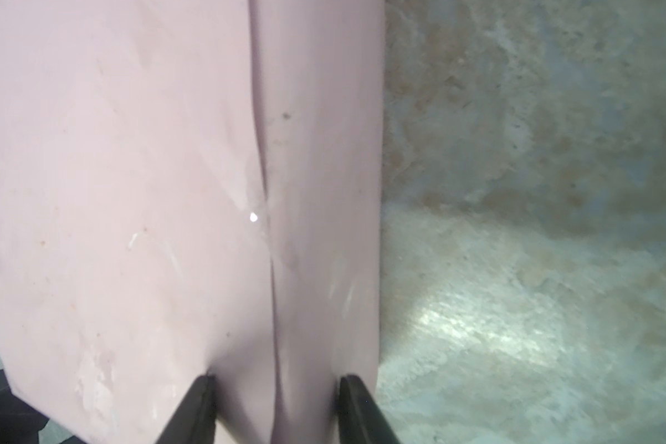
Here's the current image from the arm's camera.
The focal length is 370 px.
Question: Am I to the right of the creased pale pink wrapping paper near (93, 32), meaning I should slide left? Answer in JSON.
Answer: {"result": true}

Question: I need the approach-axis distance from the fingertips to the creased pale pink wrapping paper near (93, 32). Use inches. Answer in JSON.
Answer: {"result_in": 1.0}

